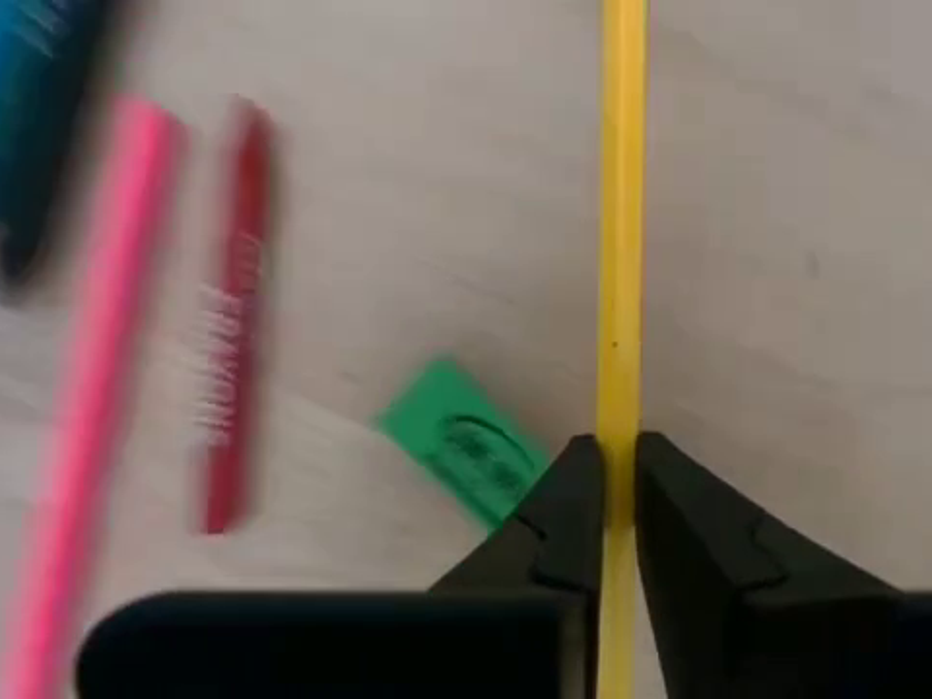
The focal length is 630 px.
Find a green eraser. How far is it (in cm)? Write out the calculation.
Pixel: (443, 420)
Edges: (435, 476), (496, 409)
Apparent size = sqrt((496 - 435)^2 + (476 - 409)^2) = 91 px
True size ≈ 1.9 cm
Distance from the camera = focal length * true size / apparent size = 630 * 1.9 / 91 = 13.2 cm
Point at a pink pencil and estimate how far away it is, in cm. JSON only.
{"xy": [146, 129], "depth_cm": 13.2}
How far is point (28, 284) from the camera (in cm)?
13.6
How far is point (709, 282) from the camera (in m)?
0.130
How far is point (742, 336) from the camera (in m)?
0.130
